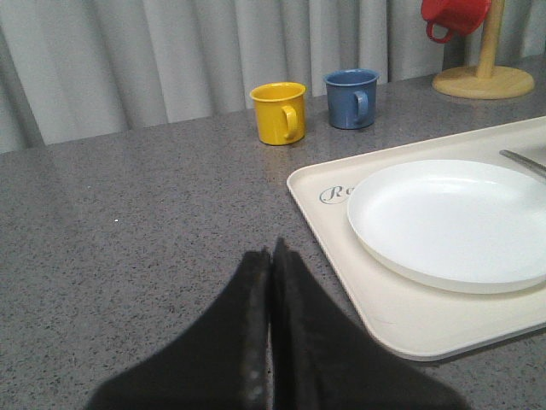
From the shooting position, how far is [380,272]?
0.341 m

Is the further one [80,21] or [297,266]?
[80,21]

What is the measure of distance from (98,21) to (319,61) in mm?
361

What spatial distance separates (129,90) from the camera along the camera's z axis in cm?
69.9

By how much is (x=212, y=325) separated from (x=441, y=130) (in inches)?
22.24

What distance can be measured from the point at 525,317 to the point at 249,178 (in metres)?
0.318

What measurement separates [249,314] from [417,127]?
565 mm

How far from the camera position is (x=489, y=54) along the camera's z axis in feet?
2.270

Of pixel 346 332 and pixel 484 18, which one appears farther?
pixel 484 18

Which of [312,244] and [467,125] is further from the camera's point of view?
[467,125]

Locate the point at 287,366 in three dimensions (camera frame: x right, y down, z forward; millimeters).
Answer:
(3, 36, 84)

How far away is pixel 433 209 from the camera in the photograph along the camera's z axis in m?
0.408

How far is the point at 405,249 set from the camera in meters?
0.361

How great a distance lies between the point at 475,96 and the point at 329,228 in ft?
1.356

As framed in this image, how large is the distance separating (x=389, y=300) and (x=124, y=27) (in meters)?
0.570

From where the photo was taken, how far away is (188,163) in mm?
573

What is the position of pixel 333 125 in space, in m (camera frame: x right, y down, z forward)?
(0.091, -0.092, 0.630)

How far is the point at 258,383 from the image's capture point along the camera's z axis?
0.204 ft

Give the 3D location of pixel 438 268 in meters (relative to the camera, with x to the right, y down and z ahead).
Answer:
(0.132, 0.066, 0.337)

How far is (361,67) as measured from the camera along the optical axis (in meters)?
0.772

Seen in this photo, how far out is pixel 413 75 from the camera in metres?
0.795

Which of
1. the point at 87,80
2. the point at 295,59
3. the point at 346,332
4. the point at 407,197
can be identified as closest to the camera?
the point at 346,332

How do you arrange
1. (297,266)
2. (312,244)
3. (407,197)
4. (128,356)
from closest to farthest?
(297,266)
(128,356)
(312,244)
(407,197)
